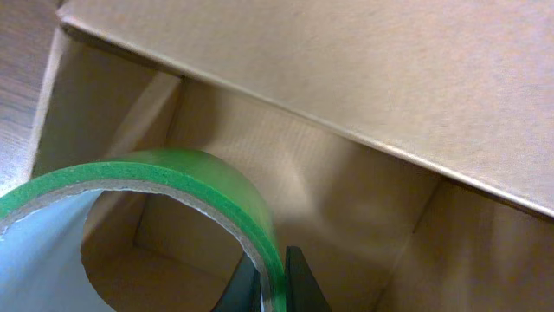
Operator: What is the depth separation between the surface at column 404, row 79 and the surface at column 124, row 241, the farther of the two?
[A] 15.8 centimetres [B] 22.5 centimetres [C] 11.1 centimetres [D] 32.1 centimetres
Robot: C
